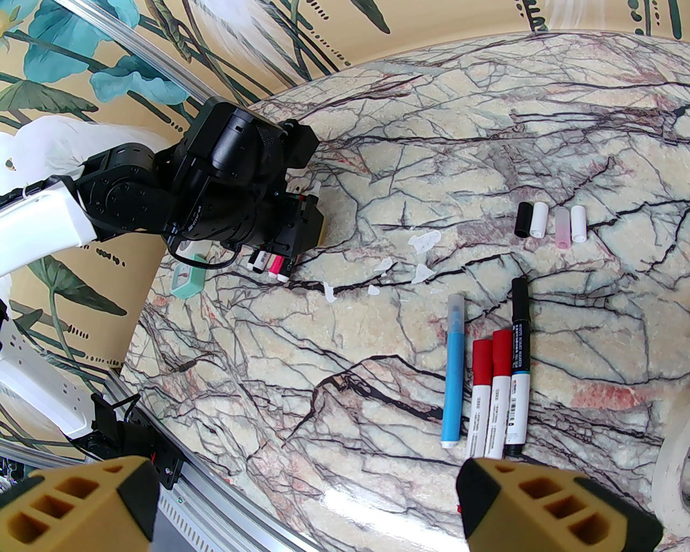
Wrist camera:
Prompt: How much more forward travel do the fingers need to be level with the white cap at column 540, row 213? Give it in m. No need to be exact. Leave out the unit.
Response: 0.21

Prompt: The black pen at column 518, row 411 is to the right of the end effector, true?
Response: yes

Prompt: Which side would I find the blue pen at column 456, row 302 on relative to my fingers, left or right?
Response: right

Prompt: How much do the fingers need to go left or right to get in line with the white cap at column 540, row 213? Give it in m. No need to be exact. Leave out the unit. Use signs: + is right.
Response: +0.20

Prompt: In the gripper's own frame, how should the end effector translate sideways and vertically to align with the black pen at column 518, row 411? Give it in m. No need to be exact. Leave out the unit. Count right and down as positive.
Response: (+0.15, +0.11)

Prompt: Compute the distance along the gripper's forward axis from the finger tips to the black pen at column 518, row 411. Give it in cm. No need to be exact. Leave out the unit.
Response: 10

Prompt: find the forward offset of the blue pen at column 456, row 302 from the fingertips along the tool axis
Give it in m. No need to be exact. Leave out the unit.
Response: 0.21

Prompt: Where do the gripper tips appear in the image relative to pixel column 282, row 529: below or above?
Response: above

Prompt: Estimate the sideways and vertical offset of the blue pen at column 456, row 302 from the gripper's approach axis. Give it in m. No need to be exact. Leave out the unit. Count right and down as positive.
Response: (+0.13, +0.07)

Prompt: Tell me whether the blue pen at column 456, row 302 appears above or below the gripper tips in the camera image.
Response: above

